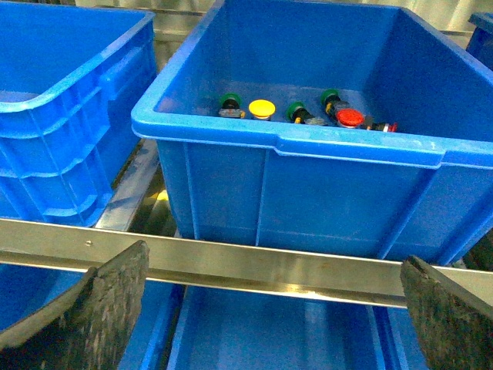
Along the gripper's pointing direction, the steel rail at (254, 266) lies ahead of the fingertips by 15.7 centimeters.
